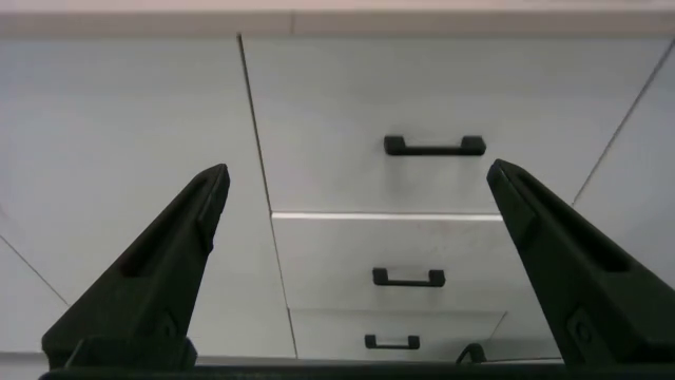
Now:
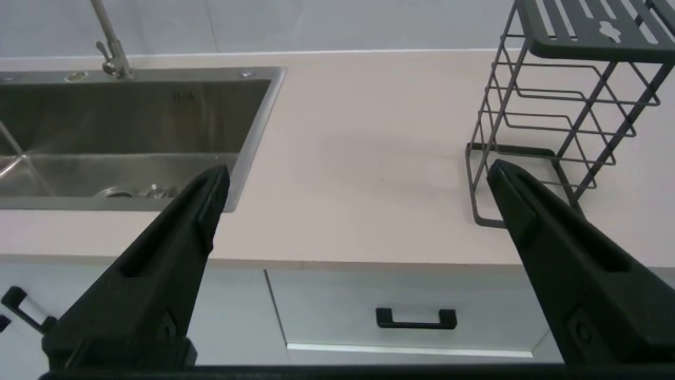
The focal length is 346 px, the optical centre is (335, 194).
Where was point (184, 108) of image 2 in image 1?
out of view
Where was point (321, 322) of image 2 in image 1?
[314, 157]
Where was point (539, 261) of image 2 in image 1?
on the gripper
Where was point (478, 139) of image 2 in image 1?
out of view
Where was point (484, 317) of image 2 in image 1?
[513, 139]
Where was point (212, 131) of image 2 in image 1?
hidden
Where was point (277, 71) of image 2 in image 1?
out of view
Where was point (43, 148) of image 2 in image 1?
out of view
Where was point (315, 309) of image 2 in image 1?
[308, 129]
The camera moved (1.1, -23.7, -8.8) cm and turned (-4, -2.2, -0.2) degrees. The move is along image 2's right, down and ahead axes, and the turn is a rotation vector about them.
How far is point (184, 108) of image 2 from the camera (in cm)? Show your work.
In image 1: out of view, so can't triangulate
Depth ≈ 70.6 cm
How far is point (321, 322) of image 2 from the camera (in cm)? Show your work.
In image 1: (314, 157)
Lens distortion: small
Without the rotation = (314, 157) rotated by (4, 2.2, 0.2) degrees = (327, 132)
Disparity in y = 132 − 322 = -190 px
Pixels from centre = 132 − 194 = -62 px
Depth = (focal length × move down − pixels from centre × move ahead) / disparity = (346 × (-23.7) − (-62) × (-8.8)) / (-190) = (-8200.2 − 545.6) / (-190) = -8745.8 / (-190) = 46.0 cm
